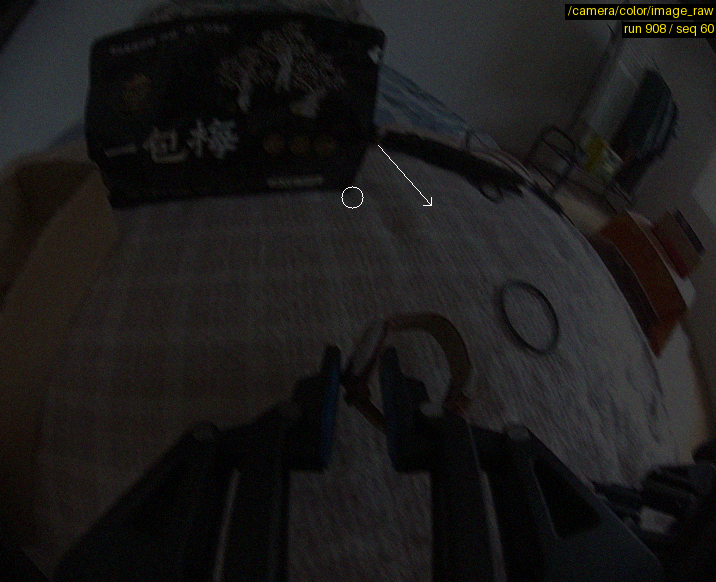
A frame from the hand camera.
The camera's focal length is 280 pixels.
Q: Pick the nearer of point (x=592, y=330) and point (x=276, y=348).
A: point (x=276, y=348)
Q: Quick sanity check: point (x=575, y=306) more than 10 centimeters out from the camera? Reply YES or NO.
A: YES
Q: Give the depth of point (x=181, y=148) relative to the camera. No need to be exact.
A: about 16 centimeters
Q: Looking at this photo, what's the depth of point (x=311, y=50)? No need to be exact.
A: about 15 centimeters
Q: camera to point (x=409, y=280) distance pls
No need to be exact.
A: about 20 centimeters
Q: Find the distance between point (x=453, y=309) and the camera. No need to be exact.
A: about 19 centimeters
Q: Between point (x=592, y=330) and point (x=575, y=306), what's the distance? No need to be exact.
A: about 3 centimeters
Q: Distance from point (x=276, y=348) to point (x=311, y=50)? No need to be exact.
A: about 20 centimeters
